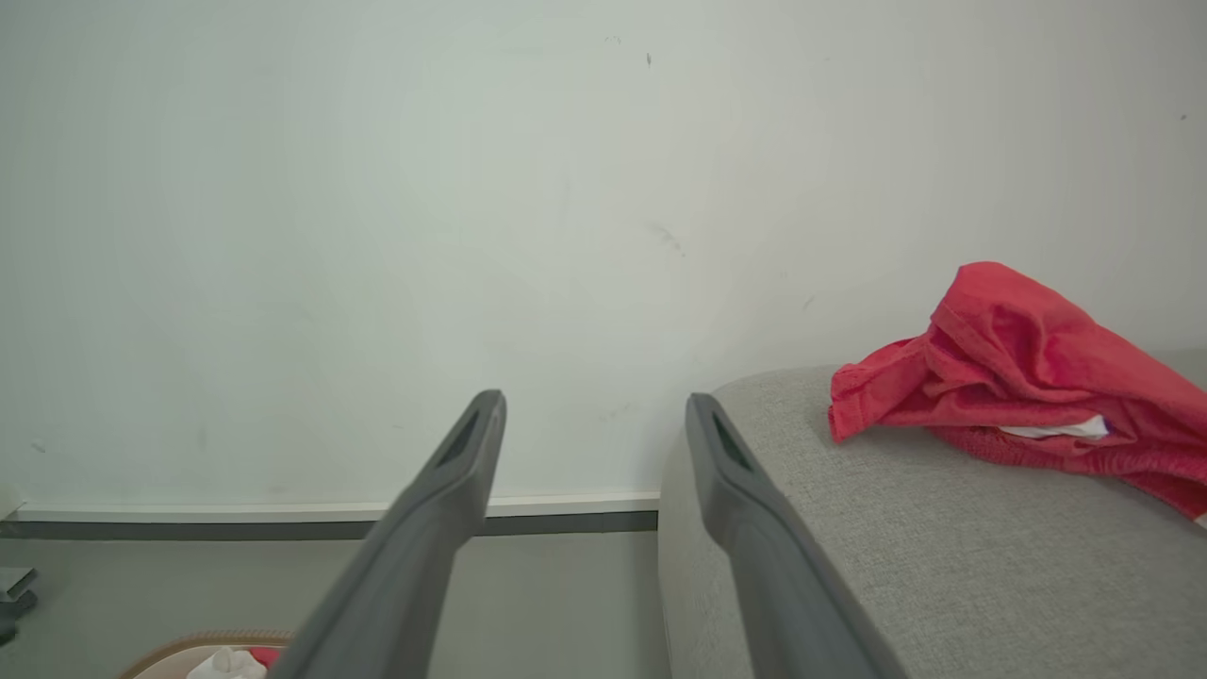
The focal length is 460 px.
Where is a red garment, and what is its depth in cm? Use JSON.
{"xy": [1016, 364], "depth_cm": 23.0}
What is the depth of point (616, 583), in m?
0.63
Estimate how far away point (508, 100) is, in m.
0.43
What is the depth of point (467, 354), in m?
0.56
